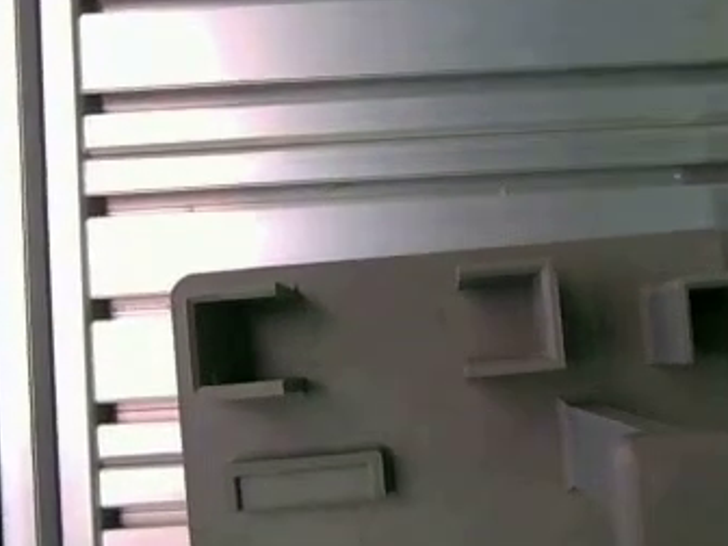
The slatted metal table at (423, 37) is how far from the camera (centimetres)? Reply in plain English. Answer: It's 33.9cm away.
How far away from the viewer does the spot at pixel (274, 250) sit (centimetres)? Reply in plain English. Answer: 33.6cm, roughly.
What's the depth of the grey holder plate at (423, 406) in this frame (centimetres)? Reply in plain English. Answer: Roughly 31.8cm.
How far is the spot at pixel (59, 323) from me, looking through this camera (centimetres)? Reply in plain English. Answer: Close to 34.0cm.
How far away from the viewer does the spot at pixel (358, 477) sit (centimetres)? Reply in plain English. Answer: 30.8cm or so.
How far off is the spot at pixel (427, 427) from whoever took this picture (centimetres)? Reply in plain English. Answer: That's 31.7cm.
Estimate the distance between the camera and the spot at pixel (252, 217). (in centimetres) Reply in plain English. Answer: Approximately 33.8cm.
